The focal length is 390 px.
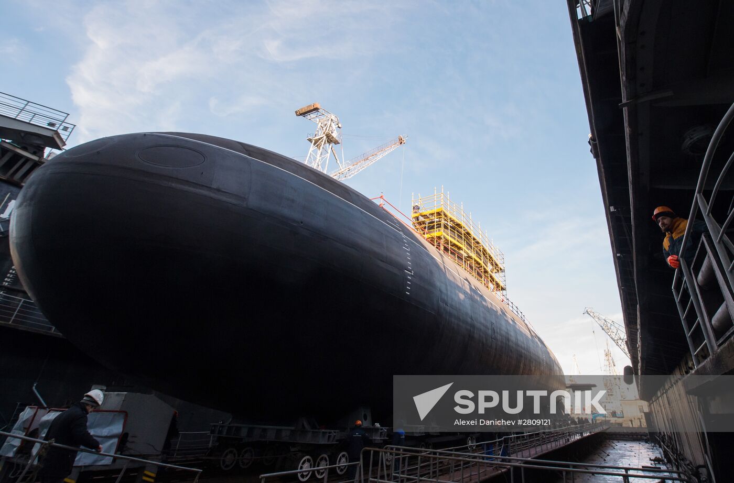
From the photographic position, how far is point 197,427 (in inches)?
508

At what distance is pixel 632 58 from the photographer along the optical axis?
13.6 feet

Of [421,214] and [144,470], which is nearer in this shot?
[144,470]

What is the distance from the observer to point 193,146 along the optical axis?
22.2ft

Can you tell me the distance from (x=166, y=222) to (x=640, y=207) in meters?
7.42

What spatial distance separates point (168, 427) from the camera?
7.50 m

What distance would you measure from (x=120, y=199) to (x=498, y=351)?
12.9 m

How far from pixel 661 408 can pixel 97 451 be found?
28.7 meters

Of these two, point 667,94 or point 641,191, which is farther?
point 641,191

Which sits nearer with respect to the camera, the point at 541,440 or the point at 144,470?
the point at 144,470

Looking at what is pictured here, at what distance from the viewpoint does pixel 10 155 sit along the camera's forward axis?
16.6 m

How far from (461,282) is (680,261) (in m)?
7.70

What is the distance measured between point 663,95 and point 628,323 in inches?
694

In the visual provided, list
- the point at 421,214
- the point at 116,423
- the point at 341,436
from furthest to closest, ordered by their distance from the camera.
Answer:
the point at 421,214
the point at 341,436
the point at 116,423

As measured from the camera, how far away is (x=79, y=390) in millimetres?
13703

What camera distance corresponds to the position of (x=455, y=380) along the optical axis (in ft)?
36.9

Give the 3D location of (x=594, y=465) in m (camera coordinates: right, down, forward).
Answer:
(3.34, 3.30, 5.71)

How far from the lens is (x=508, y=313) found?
18.5m

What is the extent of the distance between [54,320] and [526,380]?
18.2m

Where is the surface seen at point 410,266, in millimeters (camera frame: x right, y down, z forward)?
(1006, 579, 9047)

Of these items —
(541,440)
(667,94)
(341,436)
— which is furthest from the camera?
(541,440)

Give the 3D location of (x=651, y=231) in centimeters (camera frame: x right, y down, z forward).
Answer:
(525, -18, 717)

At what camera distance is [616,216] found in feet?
29.2
